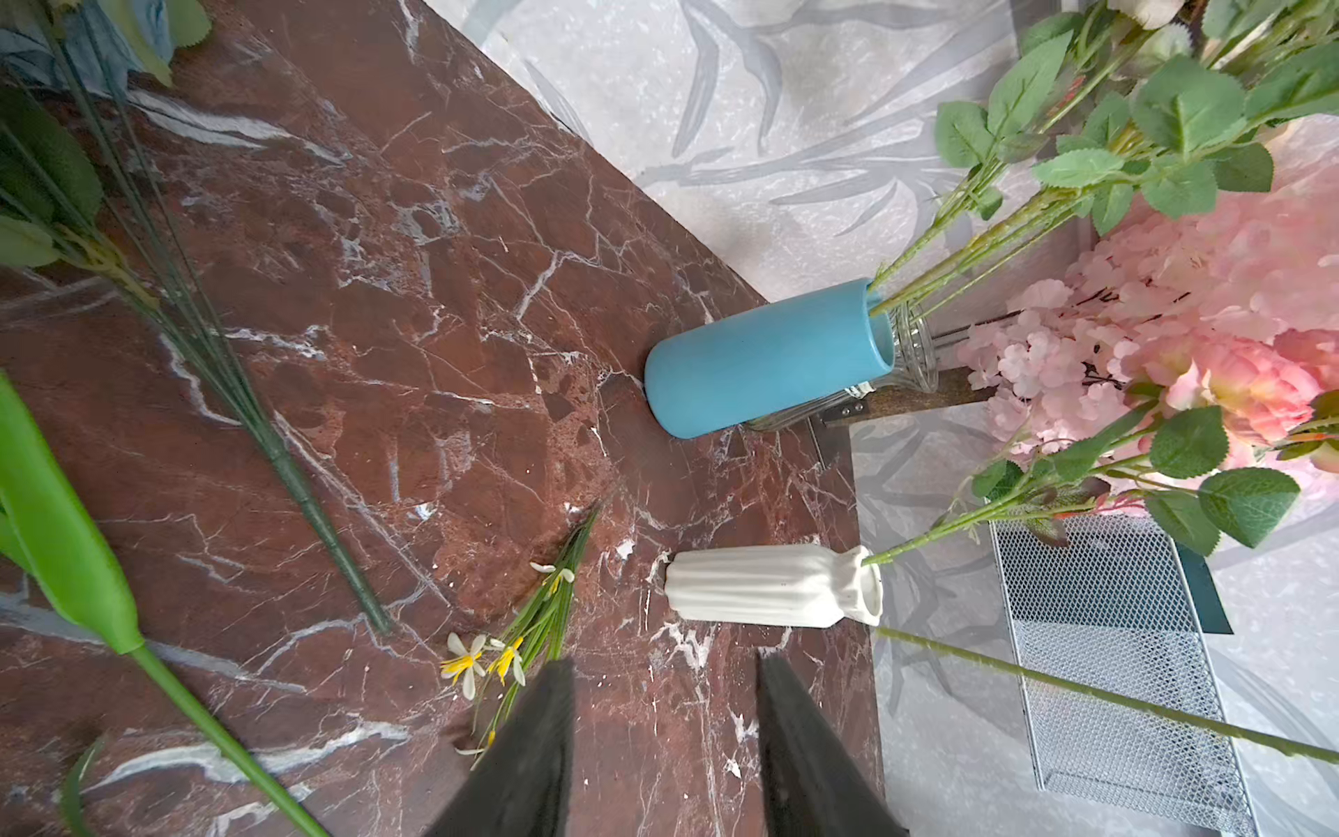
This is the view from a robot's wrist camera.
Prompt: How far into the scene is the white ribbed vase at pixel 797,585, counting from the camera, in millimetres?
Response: About 355 millimetres.

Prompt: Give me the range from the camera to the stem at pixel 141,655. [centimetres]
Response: About 19.2 centimetres.

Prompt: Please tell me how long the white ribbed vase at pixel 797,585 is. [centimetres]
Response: About 18.1 centimetres.

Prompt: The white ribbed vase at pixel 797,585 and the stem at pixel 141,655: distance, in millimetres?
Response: About 356 millimetres.

